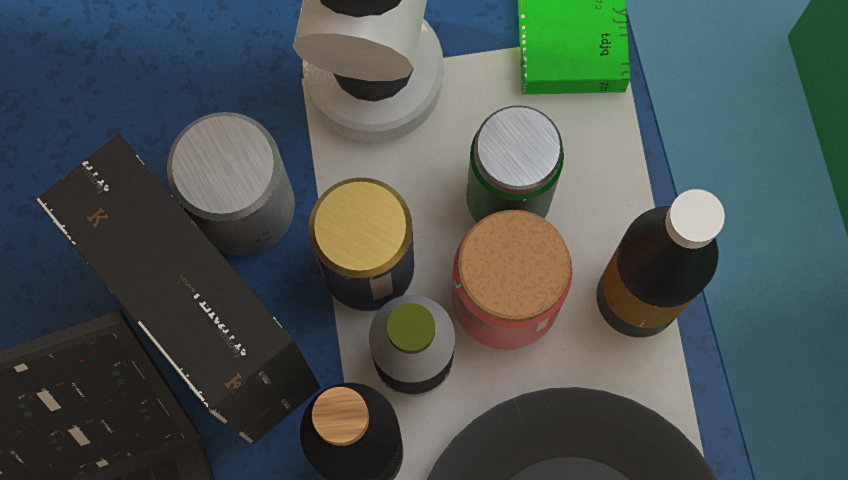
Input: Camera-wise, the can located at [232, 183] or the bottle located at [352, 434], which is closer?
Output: The bottle, by the look of it.
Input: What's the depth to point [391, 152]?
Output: I'd estimate 1.041m.
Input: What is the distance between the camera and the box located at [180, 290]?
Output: The depth is 0.809m.
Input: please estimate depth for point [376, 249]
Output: It's roughly 0.899m from the lens.
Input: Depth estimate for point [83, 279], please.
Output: About 1.020m from the camera.
